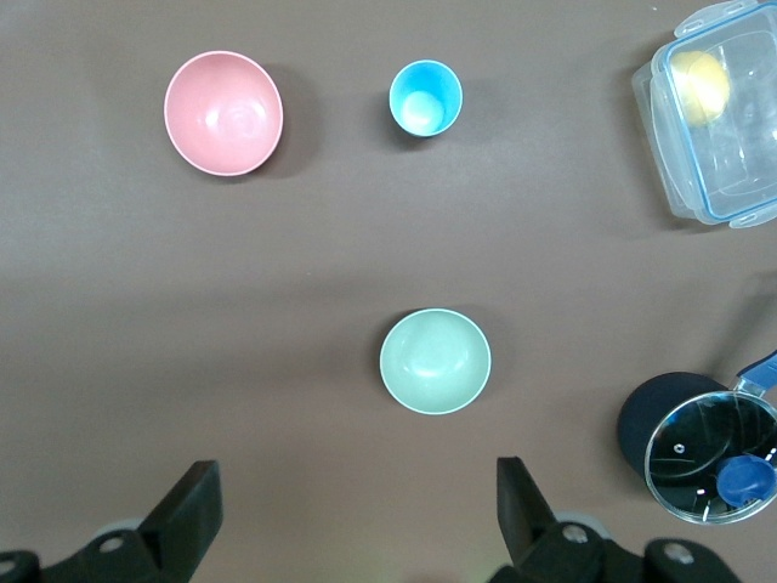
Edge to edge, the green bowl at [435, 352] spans 13.4 cm.
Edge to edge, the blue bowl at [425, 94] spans 8.2 cm.
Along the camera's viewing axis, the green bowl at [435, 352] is 61.7 cm out.
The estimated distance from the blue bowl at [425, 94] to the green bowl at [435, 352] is 32.3 cm.
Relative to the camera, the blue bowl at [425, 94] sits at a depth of 56.5 cm.
